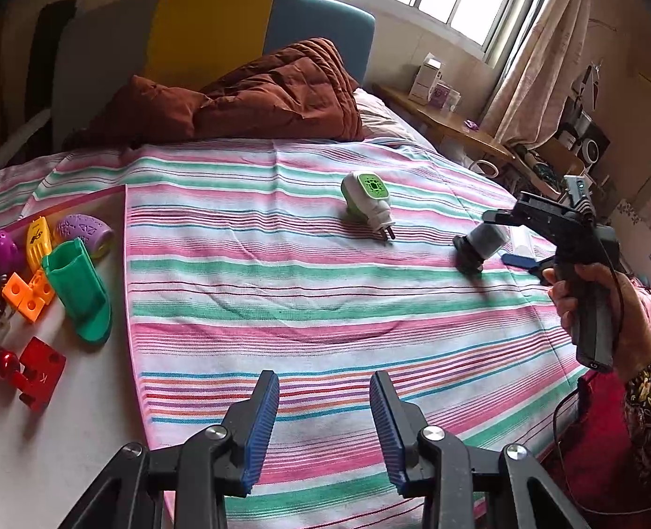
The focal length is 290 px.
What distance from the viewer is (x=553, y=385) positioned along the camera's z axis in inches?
9.38

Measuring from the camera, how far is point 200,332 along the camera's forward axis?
18.5 centimetres

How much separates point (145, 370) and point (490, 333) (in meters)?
0.317

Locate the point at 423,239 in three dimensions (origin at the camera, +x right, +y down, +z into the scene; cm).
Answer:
(12.3, -3.3, 35.0)

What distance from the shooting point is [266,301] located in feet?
0.726

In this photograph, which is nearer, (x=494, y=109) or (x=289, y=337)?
(x=289, y=337)

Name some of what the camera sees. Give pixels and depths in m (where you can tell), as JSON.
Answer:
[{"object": "wooden side table", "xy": [448, 123], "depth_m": 0.926}, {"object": "rust-brown quilt", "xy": [255, 100], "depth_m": 0.391}, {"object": "white tray", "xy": [26, 447]}]

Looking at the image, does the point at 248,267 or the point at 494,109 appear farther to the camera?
the point at 494,109

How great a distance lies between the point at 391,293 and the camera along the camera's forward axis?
27.0 centimetres

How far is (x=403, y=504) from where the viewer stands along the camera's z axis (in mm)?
131

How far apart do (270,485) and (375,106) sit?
2.551 feet

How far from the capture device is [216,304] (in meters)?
0.206

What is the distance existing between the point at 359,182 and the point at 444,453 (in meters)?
0.294

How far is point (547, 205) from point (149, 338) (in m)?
0.357

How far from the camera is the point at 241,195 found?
1.024 feet

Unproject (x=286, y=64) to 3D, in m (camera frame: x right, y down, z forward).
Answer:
(-0.083, -0.445, 0.520)

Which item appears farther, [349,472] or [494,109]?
[494,109]

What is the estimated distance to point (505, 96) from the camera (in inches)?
46.90
